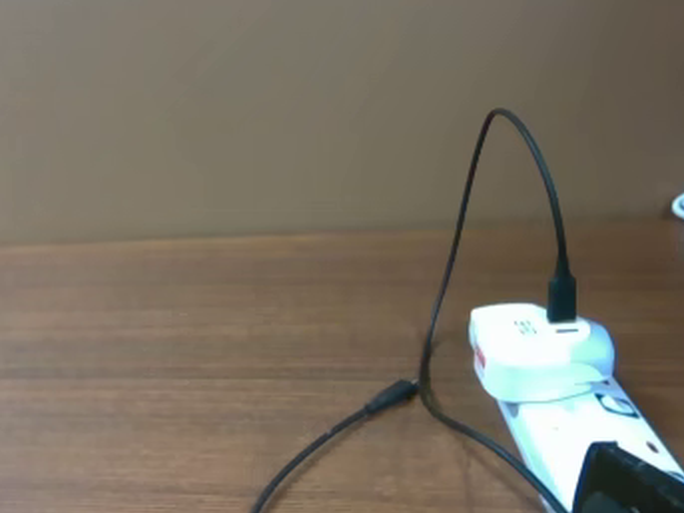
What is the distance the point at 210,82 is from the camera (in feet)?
1.876

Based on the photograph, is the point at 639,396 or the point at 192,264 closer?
the point at 639,396

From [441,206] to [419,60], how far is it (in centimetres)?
14.0

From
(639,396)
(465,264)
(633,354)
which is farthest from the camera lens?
(465,264)

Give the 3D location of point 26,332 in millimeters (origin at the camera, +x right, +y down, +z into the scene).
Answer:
(-250, 60, 489)

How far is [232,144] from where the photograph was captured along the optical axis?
0.599 m

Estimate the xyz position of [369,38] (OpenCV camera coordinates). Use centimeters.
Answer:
(2.3, -18.8, 55.8)

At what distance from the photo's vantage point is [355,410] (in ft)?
1.304

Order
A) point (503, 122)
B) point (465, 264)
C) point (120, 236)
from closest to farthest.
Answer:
point (465, 264)
point (503, 122)
point (120, 236)

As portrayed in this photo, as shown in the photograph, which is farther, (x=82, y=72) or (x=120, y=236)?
(x=120, y=236)

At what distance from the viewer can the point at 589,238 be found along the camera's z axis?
0.594m

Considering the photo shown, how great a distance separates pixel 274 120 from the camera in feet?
1.933

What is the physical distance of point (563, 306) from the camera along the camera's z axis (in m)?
0.365

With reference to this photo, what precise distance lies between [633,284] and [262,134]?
0.332m

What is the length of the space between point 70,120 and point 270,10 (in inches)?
8.48

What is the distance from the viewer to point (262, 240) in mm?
623

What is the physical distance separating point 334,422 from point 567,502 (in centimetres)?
13.4

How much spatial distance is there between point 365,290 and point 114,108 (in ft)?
0.945

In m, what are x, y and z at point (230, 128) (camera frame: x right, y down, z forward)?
(-0.105, -0.119, 0.591)

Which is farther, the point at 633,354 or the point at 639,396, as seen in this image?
the point at 633,354

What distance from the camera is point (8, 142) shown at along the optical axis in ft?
1.947

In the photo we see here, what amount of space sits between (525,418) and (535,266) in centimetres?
21.8

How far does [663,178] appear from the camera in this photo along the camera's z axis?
621 millimetres
